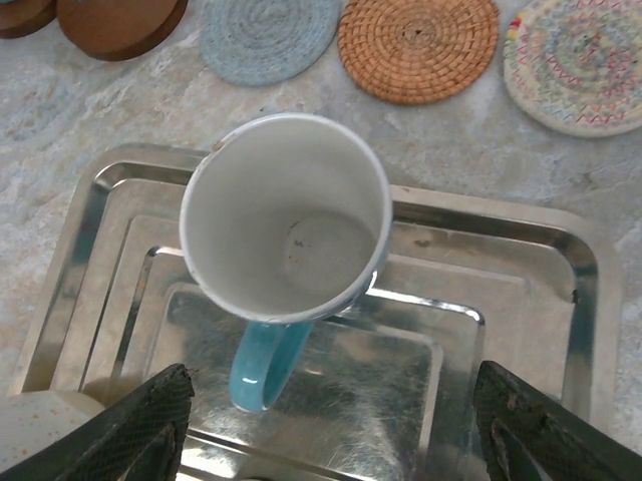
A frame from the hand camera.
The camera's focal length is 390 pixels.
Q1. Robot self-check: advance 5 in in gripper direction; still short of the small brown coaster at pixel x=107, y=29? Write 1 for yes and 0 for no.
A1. 1

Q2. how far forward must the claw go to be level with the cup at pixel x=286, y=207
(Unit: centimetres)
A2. Approximately 13.6 cm

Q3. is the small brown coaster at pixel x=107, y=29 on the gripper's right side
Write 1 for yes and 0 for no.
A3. 0

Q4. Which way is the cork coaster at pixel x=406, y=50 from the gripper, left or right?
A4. Right

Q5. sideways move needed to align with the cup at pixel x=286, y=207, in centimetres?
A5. 2.5 cm left

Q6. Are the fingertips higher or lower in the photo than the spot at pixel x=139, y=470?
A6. Higher

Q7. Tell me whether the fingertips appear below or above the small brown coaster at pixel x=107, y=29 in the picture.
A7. Below

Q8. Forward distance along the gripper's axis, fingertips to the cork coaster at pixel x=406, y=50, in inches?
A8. Approximately 8.8 in

